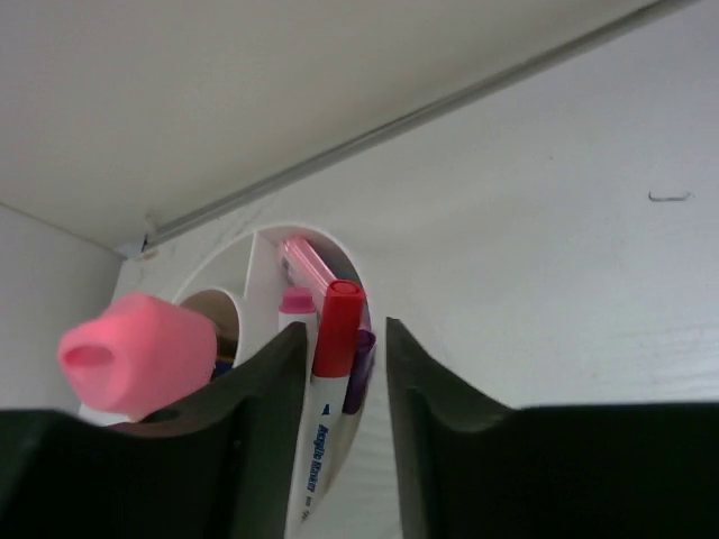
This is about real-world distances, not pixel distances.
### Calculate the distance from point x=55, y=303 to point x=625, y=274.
That's roughly 55.1 centimetres.

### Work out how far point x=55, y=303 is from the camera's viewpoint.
Somewhere near 49.5 centimetres.

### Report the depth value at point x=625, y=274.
21.0 centimetres or so.

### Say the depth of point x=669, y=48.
It's 24.5 centimetres away.

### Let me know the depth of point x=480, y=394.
It's about 8.5 centimetres away.

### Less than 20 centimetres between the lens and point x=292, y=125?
nope

